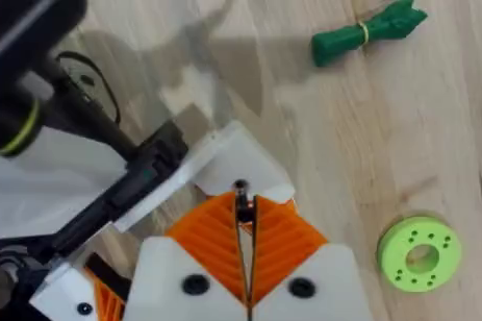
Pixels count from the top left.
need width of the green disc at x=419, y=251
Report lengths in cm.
Approx. 8.5 cm.
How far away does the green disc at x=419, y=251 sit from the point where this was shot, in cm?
Approx. 43.7 cm.
